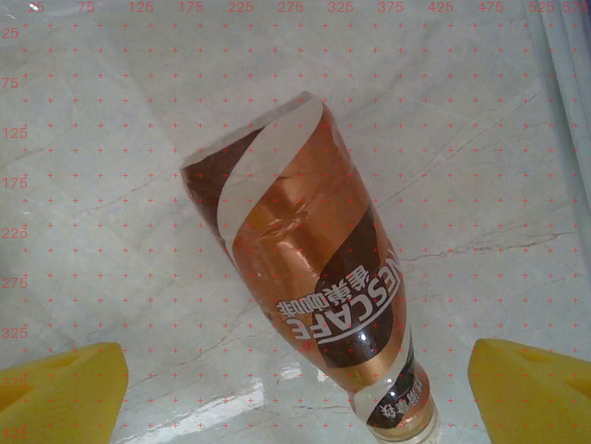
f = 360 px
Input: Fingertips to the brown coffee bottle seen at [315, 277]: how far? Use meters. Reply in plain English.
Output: approx 0.030 meters
